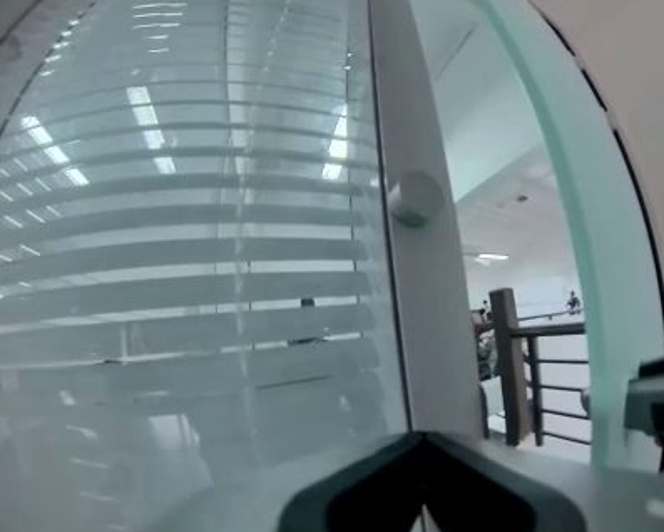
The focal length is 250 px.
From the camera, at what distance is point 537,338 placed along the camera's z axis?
1161mm

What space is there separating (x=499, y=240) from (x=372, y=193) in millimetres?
4902

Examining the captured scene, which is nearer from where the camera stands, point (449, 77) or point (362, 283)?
point (362, 283)

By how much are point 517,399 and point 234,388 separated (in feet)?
5.890

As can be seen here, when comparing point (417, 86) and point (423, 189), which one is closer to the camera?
point (423, 189)

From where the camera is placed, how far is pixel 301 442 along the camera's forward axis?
0.343 ft

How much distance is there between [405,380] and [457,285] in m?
0.062

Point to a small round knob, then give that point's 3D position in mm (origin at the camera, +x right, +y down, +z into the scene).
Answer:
[413, 198], at (41, -36, 126)

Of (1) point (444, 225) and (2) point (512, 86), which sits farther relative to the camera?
(2) point (512, 86)

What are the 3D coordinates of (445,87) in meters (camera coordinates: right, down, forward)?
(0.943, -1.746, 2.032)

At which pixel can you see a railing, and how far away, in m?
(509, 370), 1.261 m

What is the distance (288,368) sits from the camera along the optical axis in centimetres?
11.5

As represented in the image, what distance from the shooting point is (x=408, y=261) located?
13.1 centimetres

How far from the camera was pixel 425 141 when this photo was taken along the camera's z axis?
0.505 ft

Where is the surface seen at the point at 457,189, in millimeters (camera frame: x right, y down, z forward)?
(1012, -679, 1929)

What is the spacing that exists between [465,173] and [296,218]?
83.43 inches

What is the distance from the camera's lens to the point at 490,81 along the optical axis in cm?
149.6

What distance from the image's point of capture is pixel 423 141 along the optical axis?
0.504 ft

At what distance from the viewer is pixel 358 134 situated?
6.20 inches
